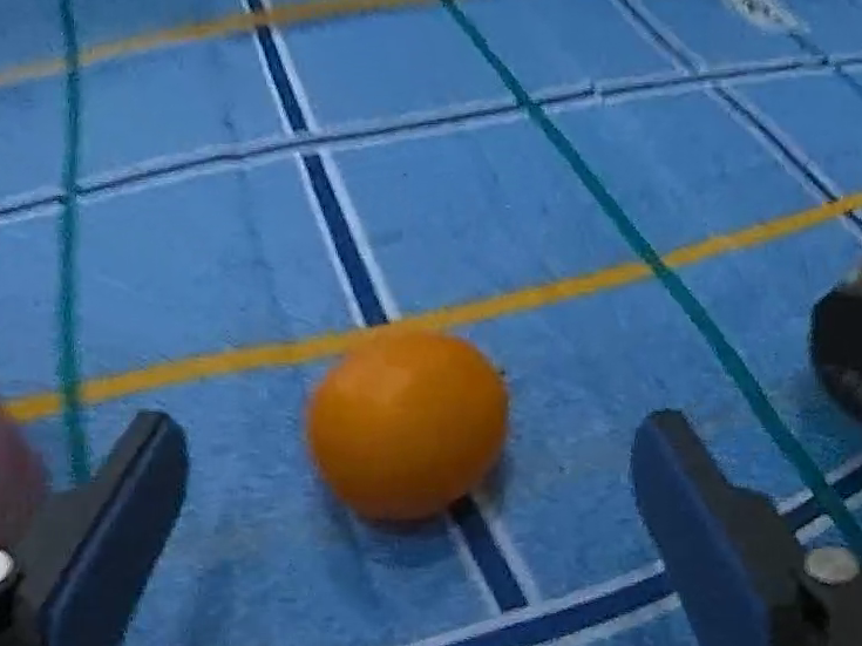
(1) Measure the width of the small orange at pixel [405, 425] from the image.
A. 2.5 cm B. 3.9 cm C. 1.6 cm
Solution: B
(2) Can you tell how far the small orange at pixel [405, 425] is from the camera?
A. 12.5 cm B. 55.0 cm C. 26.2 cm D. 6.0 cm
Solution: A
